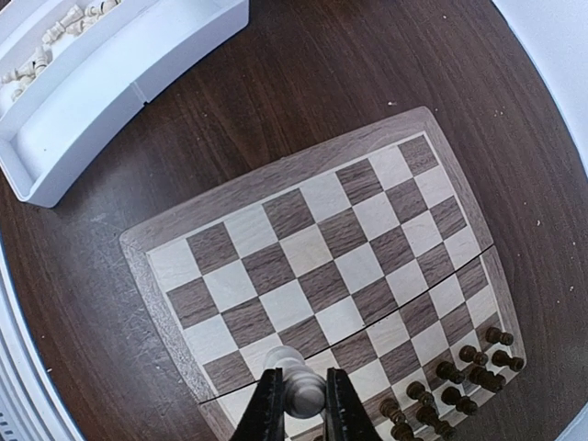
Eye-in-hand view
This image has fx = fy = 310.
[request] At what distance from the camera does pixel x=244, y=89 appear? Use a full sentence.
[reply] The camera sees pixel x=244, y=89 at a depth of 10.3 in.
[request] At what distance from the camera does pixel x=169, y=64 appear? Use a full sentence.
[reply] The camera sees pixel x=169, y=64 at a depth of 9.0 in.
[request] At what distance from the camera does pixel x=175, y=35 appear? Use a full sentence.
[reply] The camera sees pixel x=175, y=35 at a depth of 10.1 in.
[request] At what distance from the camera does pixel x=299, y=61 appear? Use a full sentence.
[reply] The camera sees pixel x=299, y=61 at a depth of 10.8 in.
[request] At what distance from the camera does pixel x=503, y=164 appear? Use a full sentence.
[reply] The camera sees pixel x=503, y=164 at a depth of 11.5 in.
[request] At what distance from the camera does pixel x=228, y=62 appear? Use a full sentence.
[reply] The camera sees pixel x=228, y=62 at a depth of 10.4 in.
